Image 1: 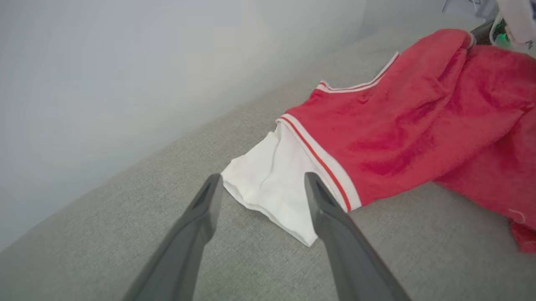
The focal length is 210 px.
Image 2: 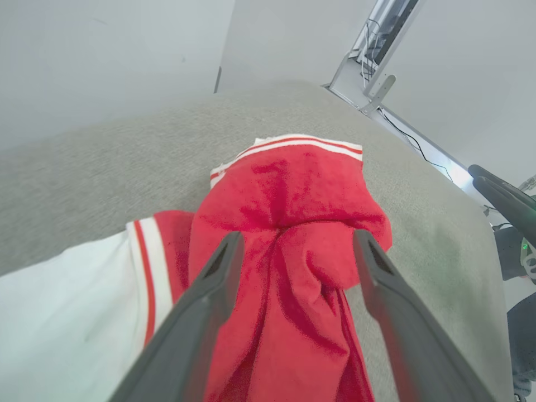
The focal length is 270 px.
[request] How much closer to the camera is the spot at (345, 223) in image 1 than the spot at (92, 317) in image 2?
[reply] 87 millimeters
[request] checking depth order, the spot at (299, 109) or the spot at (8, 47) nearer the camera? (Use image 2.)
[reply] The spot at (8, 47)
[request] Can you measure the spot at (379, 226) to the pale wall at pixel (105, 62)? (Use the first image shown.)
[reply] 403 millimeters
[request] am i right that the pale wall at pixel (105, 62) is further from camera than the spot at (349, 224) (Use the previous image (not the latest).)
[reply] Yes
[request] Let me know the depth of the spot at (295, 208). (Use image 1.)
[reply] 185 millimeters
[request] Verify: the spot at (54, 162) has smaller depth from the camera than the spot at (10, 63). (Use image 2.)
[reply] Yes
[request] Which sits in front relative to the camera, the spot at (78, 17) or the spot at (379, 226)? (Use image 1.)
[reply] The spot at (379, 226)
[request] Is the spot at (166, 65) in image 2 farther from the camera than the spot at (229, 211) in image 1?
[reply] Yes
